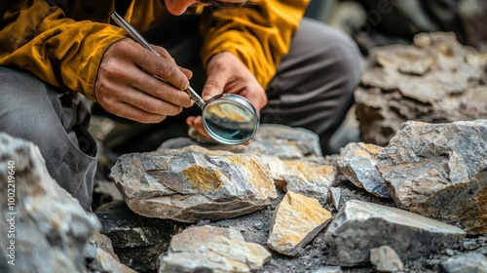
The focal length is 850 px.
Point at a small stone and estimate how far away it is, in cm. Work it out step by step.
Pixel: (384, 232)
Edge pixels: (324, 234), (465, 232)
Size in the image = √((465 - 324)² + (234 - 232)²) = 141 px
True size ≈ 13.4 cm
Depth = focal length × true size / size in the image = 850 × 13.4 / 141 = 80.8 cm
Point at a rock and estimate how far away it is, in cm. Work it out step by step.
Pixel: (193, 183)
Edge pixels: (115, 181), (275, 187)
Size in the image = √((275 - 115)² + (187 - 181)²) = 160 px
True size ≈ 17.2 cm
Depth = focal length × true size / size in the image = 850 × 17.2 / 160 = 91.4 cm
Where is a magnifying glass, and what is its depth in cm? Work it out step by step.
Pixel: (217, 109)
Edge pixels: (112, 16), (252, 136)
Size in the image = √((252 - 112)² + (136 - 16)²) = 184 px
True size ≈ 21.7 cm
Depth = focal length × true size / size in the image = 850 × 21.7 / 184 = 100.2 cm
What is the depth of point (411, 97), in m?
1.301
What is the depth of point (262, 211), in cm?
93.8
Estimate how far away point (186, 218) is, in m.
0.909
